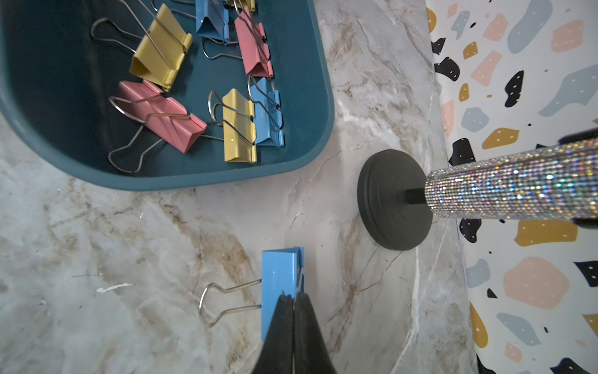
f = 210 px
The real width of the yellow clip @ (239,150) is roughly 2.7 cm.
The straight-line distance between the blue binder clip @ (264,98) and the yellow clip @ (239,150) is 5.0 cm.
